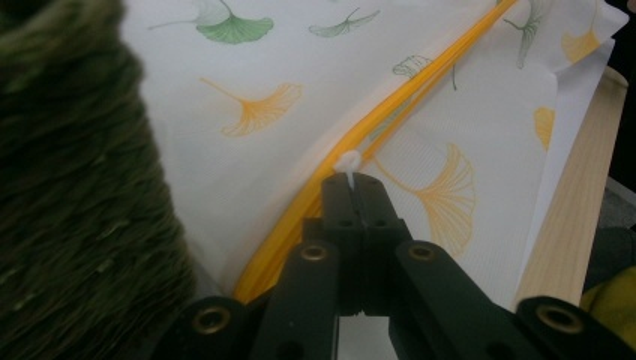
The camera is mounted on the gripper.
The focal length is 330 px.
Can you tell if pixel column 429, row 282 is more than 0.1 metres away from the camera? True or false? False
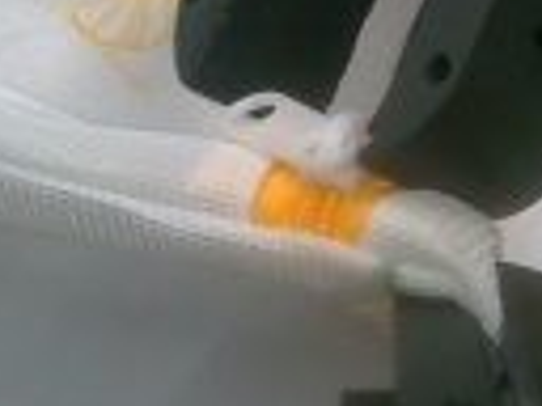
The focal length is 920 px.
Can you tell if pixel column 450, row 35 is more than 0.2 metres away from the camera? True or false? False
